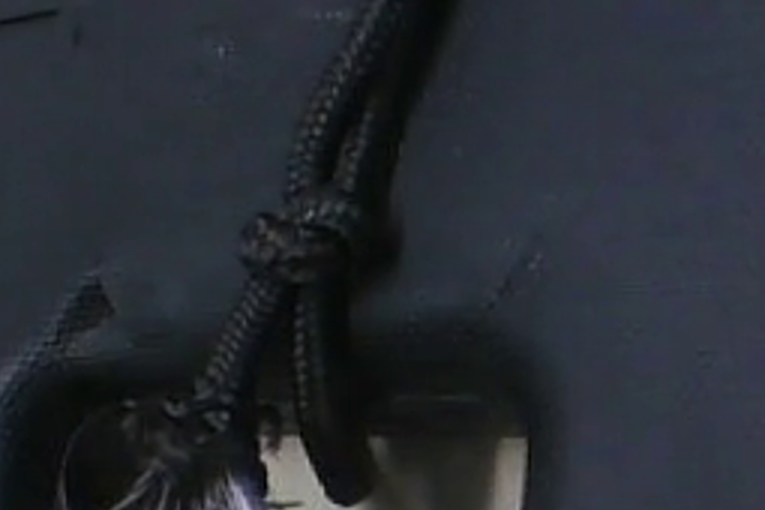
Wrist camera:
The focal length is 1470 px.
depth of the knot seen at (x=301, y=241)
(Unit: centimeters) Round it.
22 centimeters from the camera.
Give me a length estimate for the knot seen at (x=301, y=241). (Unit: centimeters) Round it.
Roughly 2 centimeters at its longest.
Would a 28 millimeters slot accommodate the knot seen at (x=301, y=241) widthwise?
yep
